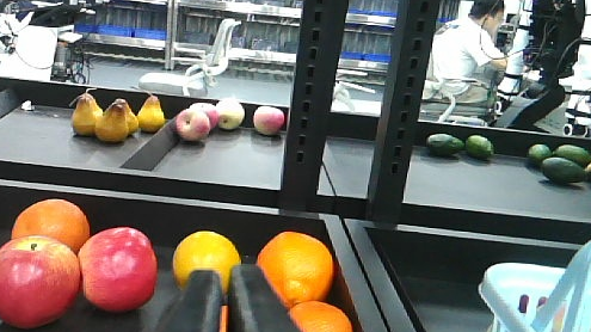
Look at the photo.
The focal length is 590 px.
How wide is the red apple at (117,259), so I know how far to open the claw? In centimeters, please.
8.0 centimeters wide.
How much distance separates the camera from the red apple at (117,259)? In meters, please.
I'd say 0.628 meters.
